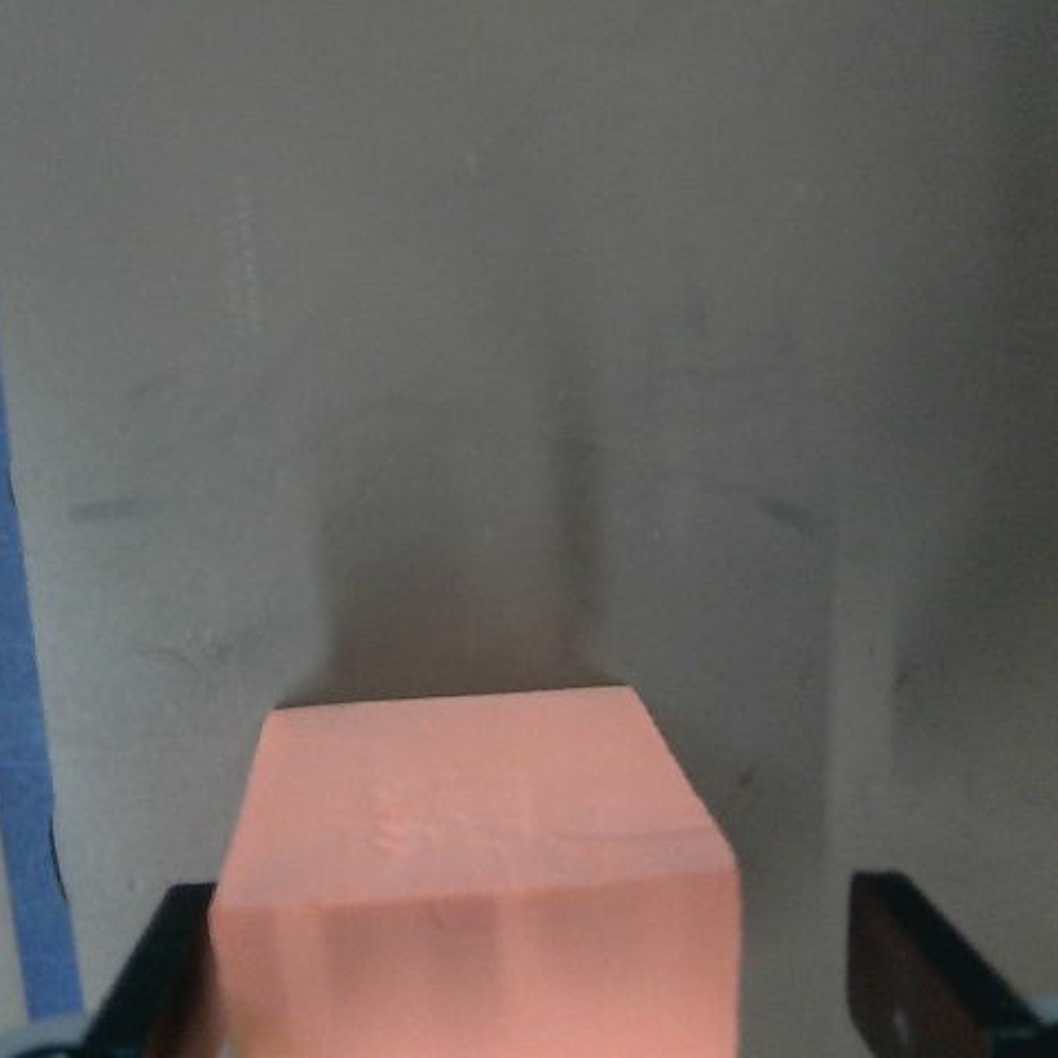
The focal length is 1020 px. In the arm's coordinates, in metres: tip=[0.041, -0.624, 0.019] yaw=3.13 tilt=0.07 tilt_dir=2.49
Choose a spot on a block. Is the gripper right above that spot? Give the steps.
Block: pixel (483, 882)
Where the gripper would land: (516, 840)
Gap right in the image ~ -0.009 m
Gap up in the image ~ 0.024 m (measured parallel to the ground, though from here the point appears below the landing spot)
Image right, in the arm's axes = (cos(yaw), sin(yaw)) = (cos(3.13), sin(3.13)) = (-1.000, 0.012)
Image up, in the arm's axes = (-sin(yaw), cos(yaw)) = (-0.012, -1.000)
Move = gap right * image right + gap up * image up = -0.009 * (-1.000, 0.012) + 0.024 * (-0.012, -1.000) = (0.009, -0.024) m
Goal = tip + move = (0.041, -0.624) + (0.009, -0.024) = (0.050, -0.648) m
Distance to move = sqrt(0.009**2 + (-0.024)**2) = 0.026 m
Lined up (within 0.02 m)? 0.026 >= 0.02, so no
